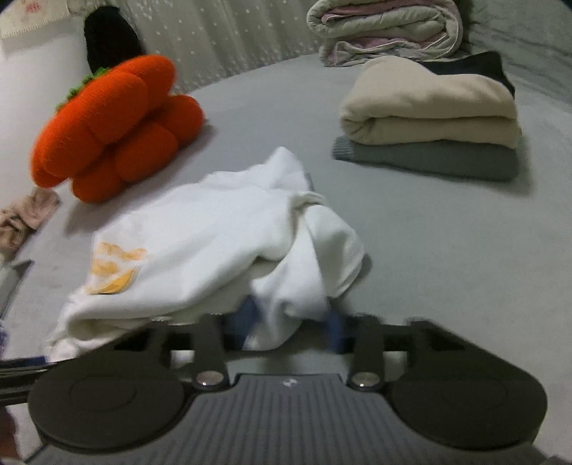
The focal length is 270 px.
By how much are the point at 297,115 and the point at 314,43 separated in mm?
1598

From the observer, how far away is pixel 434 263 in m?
0.16

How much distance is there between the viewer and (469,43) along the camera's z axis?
1.666ft

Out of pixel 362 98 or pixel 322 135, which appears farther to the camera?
pixel 322 135

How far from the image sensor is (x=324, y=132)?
0.34 metres

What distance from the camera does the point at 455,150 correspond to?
197 mm

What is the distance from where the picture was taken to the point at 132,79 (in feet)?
0.92

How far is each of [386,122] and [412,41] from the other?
64.2 centimetres

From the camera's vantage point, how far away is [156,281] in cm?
12.8

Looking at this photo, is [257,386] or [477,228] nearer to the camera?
[257,386]

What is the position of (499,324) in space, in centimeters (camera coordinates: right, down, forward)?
(12.1, 4.9, 11.3)

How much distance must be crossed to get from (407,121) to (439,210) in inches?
3.32

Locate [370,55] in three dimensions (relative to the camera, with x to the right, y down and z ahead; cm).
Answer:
(22.9, -52.2, 60.5)

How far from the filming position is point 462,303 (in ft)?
0.43

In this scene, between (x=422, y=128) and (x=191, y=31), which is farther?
(x=191, y=31)

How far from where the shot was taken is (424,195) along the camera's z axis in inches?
8.02

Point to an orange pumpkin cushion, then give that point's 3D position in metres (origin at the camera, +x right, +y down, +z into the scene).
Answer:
[114,125], at (-0.255, -0.166, 0.304)

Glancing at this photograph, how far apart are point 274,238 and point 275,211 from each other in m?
0.02
